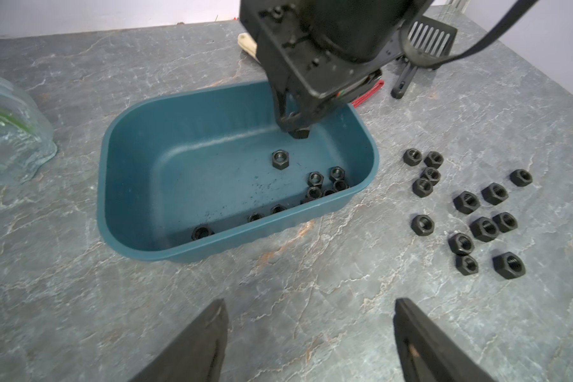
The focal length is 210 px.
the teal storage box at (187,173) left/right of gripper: left
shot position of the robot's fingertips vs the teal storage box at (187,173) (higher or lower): lower
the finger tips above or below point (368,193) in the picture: below
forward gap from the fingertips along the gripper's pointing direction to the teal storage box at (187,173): 17 cm
